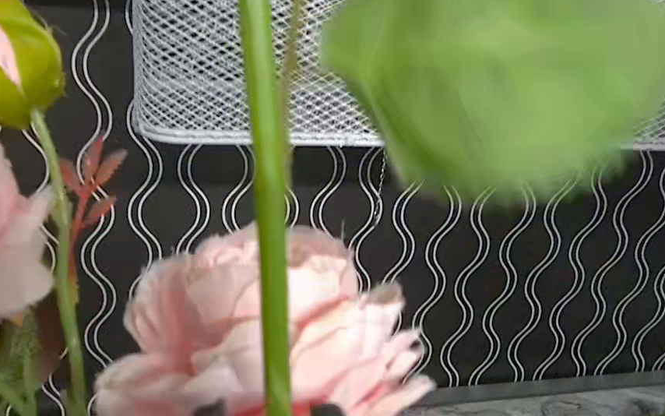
What's the z-distance of the spot at (131, 93) from the camera?
1. 201 millimeters
2. 397 millimeters

2. 397 millimeters

What's the z-distance of the spot at (653, 233) from the camera?
1. 903 millimeters
2. 615 millimeters
3. 420 millimeters
4. 286 millimeters

2. 615 millimeters

What's the z-distance of the spot at (300, 200) from the camera?
1. 846 millimeters
2. 156 millimeters
3. 274 millimeters
4. 482 millimeters

4. 482 millimeters

